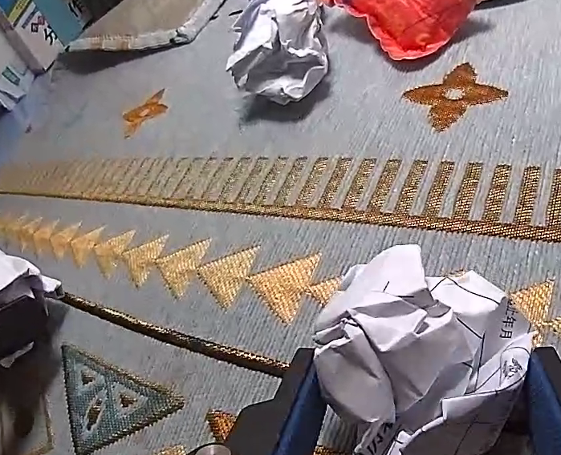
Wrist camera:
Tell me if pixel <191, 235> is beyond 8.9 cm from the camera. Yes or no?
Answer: yes
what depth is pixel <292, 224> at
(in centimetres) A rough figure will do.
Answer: 18 cm
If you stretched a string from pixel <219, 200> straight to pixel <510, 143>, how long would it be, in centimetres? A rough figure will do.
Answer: 12 cm
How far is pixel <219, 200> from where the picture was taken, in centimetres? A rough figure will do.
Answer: 21 cm
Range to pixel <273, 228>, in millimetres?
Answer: 185 mm
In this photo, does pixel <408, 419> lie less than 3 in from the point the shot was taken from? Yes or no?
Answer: no
